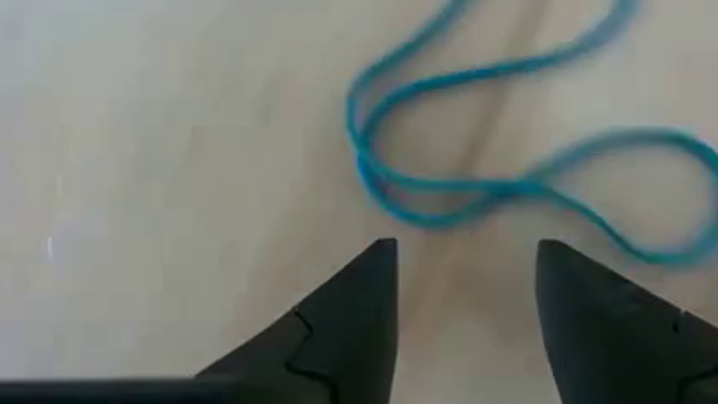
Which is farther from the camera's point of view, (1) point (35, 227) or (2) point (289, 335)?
(1) point (35, 227)

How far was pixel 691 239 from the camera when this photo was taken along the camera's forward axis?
109mm

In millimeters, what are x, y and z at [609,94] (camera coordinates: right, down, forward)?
(51, -22, 110)

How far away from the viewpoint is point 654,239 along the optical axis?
0.11 m

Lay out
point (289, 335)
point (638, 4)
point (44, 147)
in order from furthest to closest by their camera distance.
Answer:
point (44, 147), point (638, 4), point (289, 335)

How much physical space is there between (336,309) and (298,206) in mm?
47

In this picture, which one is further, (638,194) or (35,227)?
(35,227)

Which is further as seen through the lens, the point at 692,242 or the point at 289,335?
the point at 692,242

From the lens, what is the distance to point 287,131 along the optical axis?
121 mm

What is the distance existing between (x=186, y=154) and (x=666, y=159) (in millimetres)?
101

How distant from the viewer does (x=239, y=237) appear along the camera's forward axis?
0.12 m

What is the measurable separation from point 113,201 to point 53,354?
36mm

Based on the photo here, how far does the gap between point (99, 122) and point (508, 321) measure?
0.318 feet

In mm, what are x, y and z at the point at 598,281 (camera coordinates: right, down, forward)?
(36, 12, 82)

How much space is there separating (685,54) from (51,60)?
0.444 ft

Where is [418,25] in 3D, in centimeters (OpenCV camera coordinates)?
(1.2, -3.7, 11.5)

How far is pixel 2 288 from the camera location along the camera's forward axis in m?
0.13

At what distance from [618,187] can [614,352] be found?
0.05m

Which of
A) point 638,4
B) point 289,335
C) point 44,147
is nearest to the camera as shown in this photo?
point 289,335

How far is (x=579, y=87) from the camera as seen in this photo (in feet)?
0.36

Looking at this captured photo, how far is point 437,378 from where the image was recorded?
11.8 centimetres

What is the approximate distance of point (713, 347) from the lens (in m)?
0.06

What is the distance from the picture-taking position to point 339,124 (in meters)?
0.12
